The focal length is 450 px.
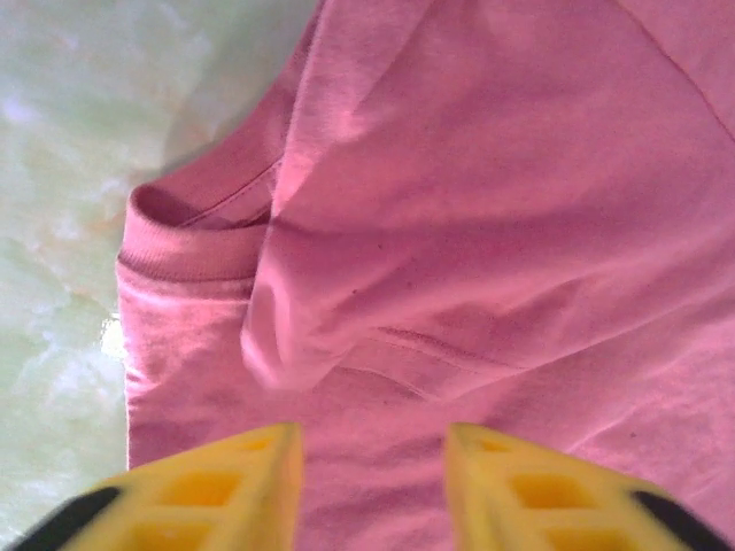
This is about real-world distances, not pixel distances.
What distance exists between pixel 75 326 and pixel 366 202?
111 mm

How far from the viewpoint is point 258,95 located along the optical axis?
144mm

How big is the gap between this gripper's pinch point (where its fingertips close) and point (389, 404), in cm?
10.1

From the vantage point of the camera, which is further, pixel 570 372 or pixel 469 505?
pixel 570 372

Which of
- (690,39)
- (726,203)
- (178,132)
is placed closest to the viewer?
(178,132)

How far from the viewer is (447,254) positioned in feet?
0.568

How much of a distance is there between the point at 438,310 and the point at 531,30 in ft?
0.347

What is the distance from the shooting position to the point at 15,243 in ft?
0.473

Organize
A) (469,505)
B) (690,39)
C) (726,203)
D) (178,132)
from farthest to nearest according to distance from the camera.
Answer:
(726,203)
(690,39)
(178,132)
(469,505)

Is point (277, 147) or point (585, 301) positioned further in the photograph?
point (585, 301)

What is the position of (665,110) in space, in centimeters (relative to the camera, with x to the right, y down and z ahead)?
(11.6, -6.4, 17.3)

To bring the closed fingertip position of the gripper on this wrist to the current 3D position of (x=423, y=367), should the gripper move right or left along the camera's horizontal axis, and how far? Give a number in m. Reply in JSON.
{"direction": "right", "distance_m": 0.022}

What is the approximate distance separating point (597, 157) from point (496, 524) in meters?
0.157

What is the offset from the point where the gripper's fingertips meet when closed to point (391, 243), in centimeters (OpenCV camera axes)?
(0.8, -4.1, 7.2)

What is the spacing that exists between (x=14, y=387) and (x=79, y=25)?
0.124 metres

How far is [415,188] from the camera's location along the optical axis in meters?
0.164

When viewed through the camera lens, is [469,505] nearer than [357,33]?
Yes

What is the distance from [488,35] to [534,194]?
2.35 inches

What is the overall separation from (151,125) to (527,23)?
5.10 inches

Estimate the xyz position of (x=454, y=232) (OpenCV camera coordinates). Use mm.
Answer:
(33, -16, 172)

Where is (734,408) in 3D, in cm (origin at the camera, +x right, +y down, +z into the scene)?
(19.4, 7.0, 23.7)

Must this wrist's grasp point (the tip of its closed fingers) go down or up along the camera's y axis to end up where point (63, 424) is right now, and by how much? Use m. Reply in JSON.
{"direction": "down", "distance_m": 0.026}

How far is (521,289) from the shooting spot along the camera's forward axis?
0.608 feet

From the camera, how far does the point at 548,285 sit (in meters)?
0.187

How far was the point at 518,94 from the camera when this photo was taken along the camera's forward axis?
0.160m

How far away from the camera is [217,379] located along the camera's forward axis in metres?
0.172

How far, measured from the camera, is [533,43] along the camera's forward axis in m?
0.155
